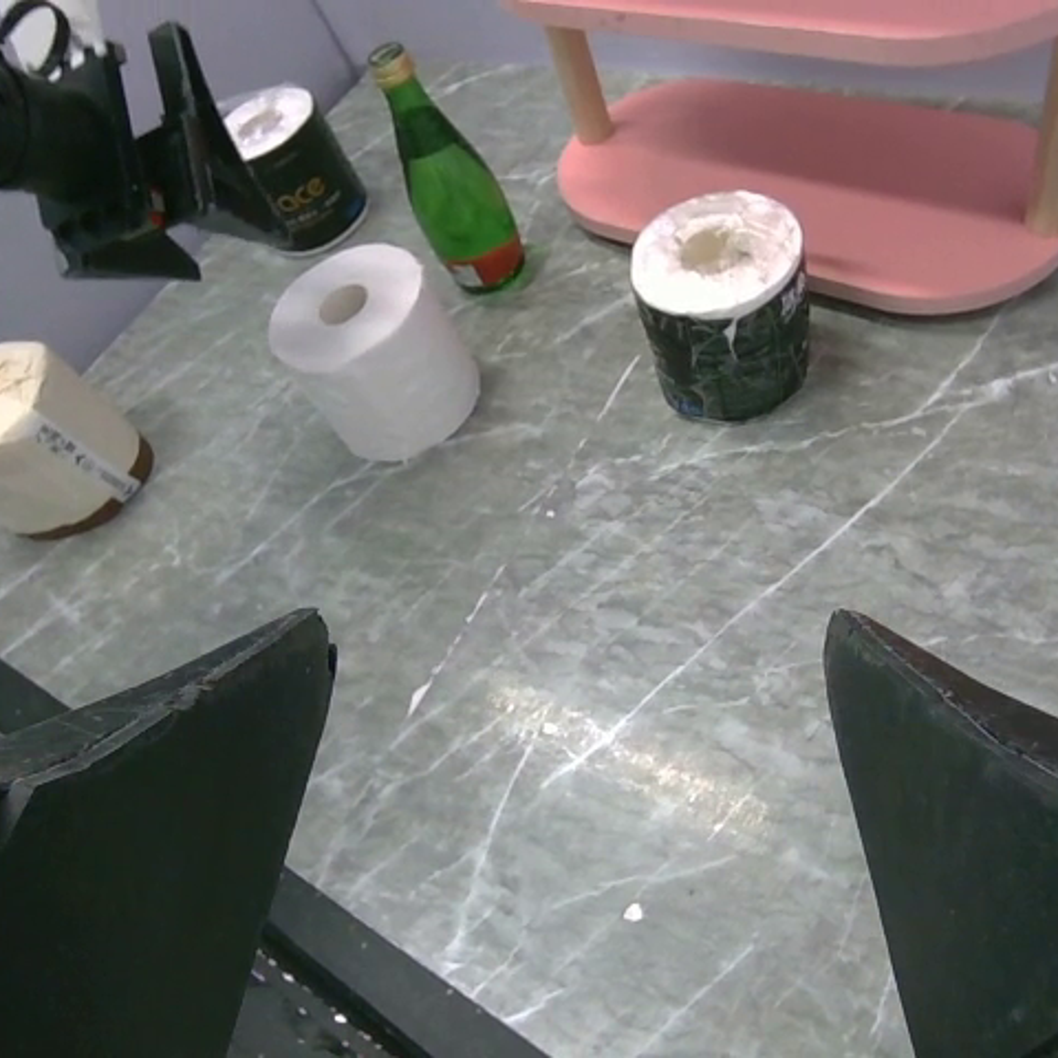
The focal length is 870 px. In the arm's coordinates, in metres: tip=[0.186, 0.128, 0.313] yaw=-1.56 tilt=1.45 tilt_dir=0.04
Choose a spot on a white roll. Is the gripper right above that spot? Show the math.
White roll: at (360, 329)
Spot straight below the gripper: (786, 909)
Gap right in the image ≈ -0.217 m
Gap up in the image ≈ 0.330 m
Image right, in the arm's axes = (cos(yaw), sin(yaw)) = (cos(-1.56), sin(-1.56)) = (0.011, -1.000)
Image up, in the arm's axes = (-sin(yaw), cos(yaw)) = (1.000, 0.011)
Move = gap right × image right + gap up × image up = -0.217 × (0.011, -1.000) + 0.330 × (1.000, 0.011) = (0.328, 0.221) m
Target = tip + move = (0.186, 0.128) + (0.328, 0.221) = (0.514, 0.349) m
Length of the move = √(0.328² + 0.221²) = 0.396 m
Lined up (within 0.02 m)? 0.396 ≥ 0.02, so no
